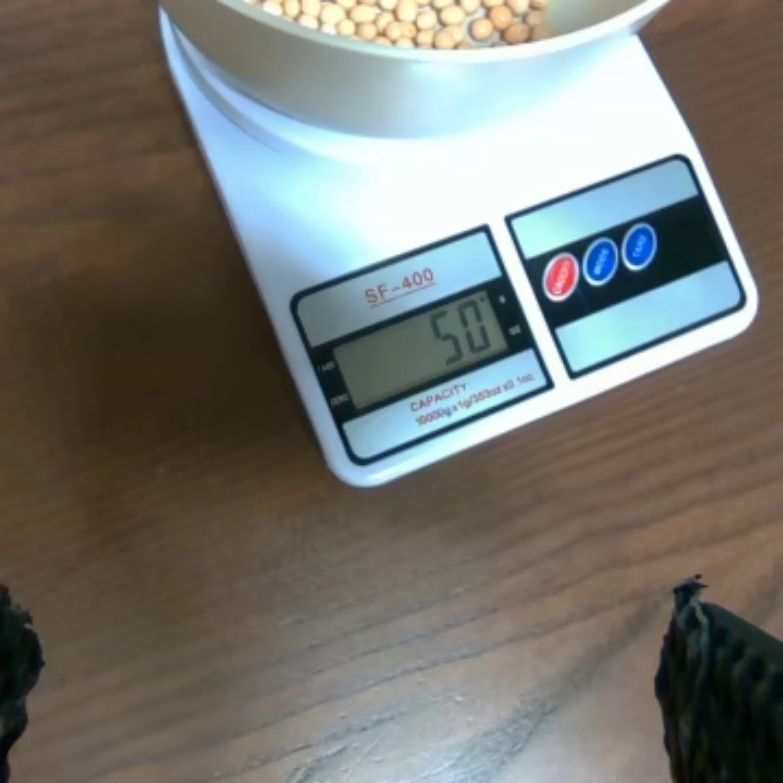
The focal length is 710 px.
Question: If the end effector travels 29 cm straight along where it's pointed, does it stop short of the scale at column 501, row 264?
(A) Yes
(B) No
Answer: B

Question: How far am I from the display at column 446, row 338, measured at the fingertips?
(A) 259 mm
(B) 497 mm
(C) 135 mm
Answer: C

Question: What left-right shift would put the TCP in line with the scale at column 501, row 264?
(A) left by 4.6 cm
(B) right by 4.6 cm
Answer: B

